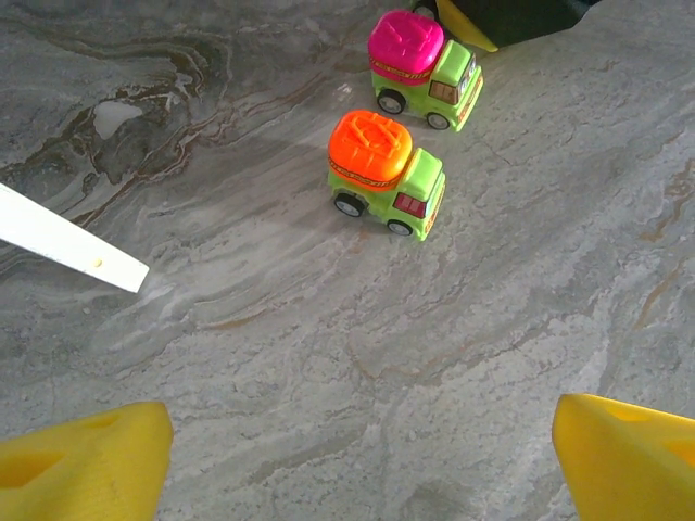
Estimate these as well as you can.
How much must you move, and which ways, to put your fingers on the white corner leg at pixel (29, 227)? Give it in inches. No need to be exact.
Answer: 3 inches left / 1 inch up / 1 inch forward
What is the Euclidean distance from the gripper fingertips to the magenta-topped truck at pixel (426, 73)? Give it in inches. No need to be exact.
Answer: 6 inches
Relative to the gripper, is the orange-topped truck at pixel (387, 178) on the left?
Answer: no
Robot self-check: advance 1.9 inches in gripper direction; still short of the orange-topped truck at pixel (387, 178)?
Answer: yes
